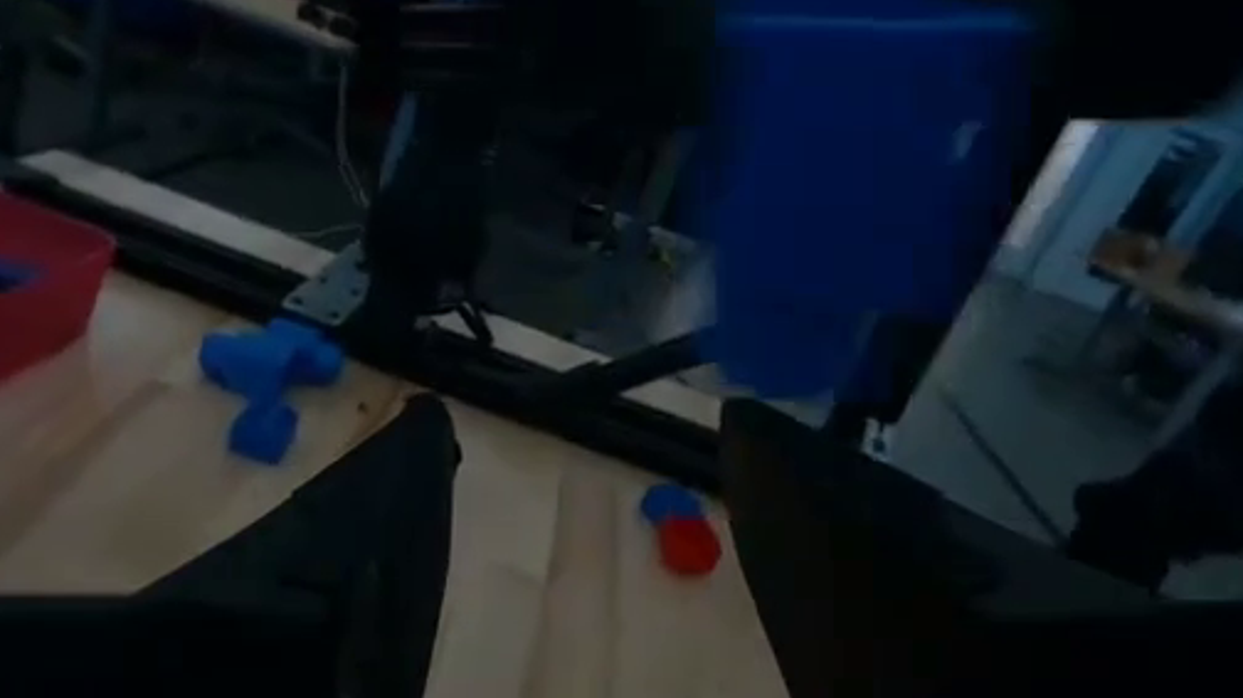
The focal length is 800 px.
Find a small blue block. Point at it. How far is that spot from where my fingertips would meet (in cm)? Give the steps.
Where the fingertips would meet: at (597, 440), depth ≈ 11.0 cm
Small blue block: at (262, 430), depth ≈ 47.9 cm
Ahead = object depth − fingertip depth = 47.9 − 11.0 = 36.9 cm
Right of the fingertips ≈ -16.7 cm
Down from the fingertips ≈ 5.9 cm
Distance = √(ahead² + right² + down²) = √(36.9² + (-16.7)² + 5.9²) = 40.9 cm
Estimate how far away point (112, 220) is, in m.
0.665
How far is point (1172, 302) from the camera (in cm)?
423.4
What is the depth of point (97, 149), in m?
2.993
